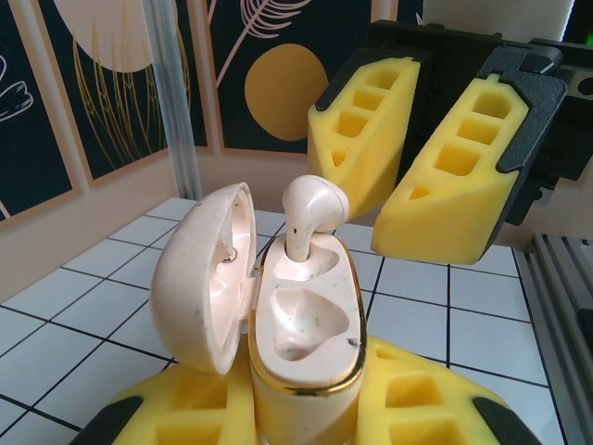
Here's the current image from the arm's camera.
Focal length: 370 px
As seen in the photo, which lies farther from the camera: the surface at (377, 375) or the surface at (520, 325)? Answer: the surface at (520, 325)
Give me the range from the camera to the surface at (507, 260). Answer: 58.3 centimeters
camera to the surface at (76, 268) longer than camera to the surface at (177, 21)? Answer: no
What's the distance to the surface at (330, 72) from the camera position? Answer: 66.4 centimeters
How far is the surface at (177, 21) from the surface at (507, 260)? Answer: 74.5 centimeters
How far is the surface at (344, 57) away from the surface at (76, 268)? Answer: 58.0 centimeters
